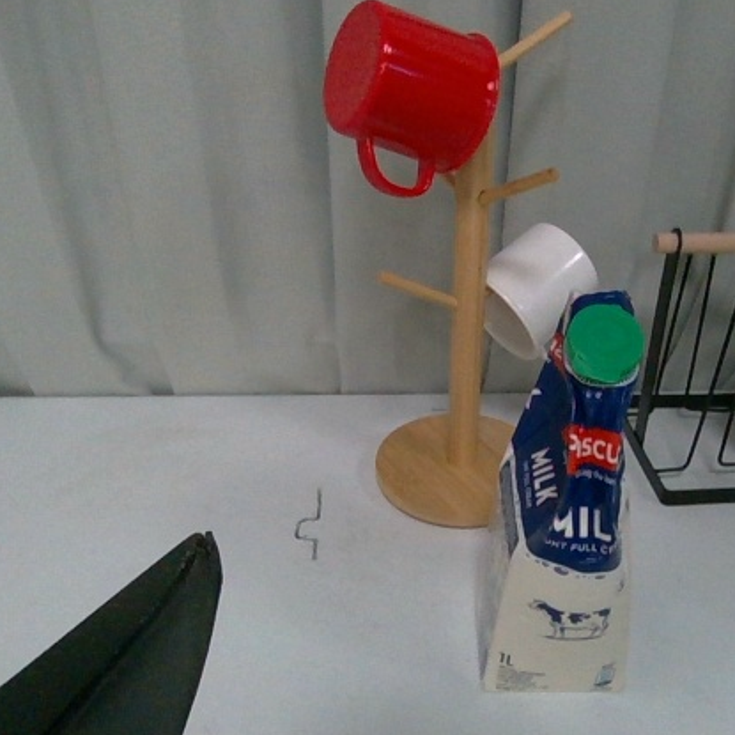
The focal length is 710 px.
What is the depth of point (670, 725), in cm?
35.6
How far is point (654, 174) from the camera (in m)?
0.510
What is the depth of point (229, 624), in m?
0.408
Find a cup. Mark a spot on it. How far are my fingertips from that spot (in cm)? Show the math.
Where the fingertips would meet: at (494, 541), depth ≈ 10.2 cm
Cup: at (410, 87), depth ≈ 33.4 cm
Forward = object depth − fingertip depth = 33.4 − 10.2 = 23.2 cm
Right of the fingertips ≈ -1.9 cm
Down from the fingertips ≈ -16.5 cm
Straight-line distance = √(forward² + right² + down²) = √(23.2² + (-1.9)² + (-16.5)²) = 28.5 cm
